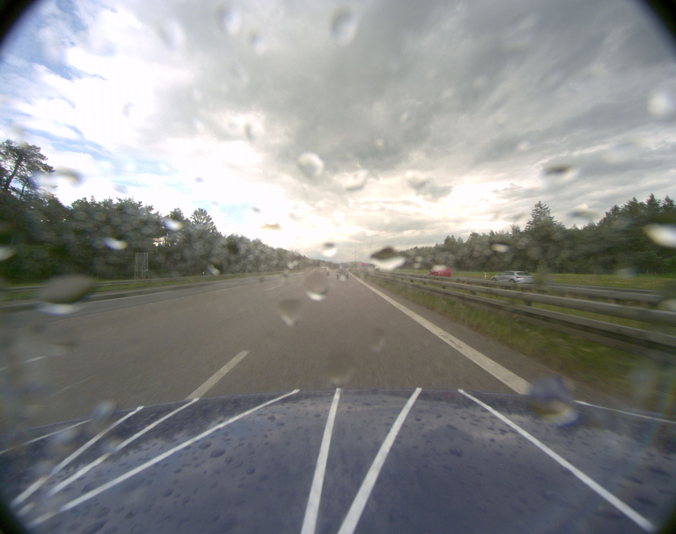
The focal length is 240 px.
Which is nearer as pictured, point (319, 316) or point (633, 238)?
point (319, 316)

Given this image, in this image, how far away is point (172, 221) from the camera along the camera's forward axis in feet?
164

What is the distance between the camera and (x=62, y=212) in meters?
37.7

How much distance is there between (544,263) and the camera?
57.7 meters

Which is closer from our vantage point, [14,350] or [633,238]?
[14,350]

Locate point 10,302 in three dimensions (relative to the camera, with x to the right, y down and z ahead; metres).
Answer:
(-19.80, 1.97, 14.31)

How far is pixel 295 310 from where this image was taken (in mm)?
9315

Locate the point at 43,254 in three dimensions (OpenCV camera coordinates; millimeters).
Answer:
(-30832, -1558, 24701)

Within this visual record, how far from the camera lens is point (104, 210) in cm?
3367

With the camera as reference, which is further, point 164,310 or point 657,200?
point 657,200

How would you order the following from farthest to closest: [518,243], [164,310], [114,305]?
[518,243]
[114,305]
[164,310]

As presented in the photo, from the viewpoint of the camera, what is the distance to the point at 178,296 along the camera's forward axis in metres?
15.2

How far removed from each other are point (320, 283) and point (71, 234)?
3291 cm

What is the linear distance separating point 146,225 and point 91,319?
36.6 metres

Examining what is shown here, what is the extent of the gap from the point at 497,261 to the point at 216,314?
3550 inches

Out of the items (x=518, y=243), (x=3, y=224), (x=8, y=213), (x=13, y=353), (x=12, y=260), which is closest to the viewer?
(x=13, y=353)

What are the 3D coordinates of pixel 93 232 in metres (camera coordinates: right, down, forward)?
(-32.94, -4.96, 31.80)

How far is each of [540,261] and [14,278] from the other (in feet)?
320

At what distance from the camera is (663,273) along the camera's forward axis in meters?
34.9

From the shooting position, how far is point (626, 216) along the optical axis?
133 ft

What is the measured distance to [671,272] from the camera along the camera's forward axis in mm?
34433

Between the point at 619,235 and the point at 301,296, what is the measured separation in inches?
2281

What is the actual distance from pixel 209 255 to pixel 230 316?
60.4 m
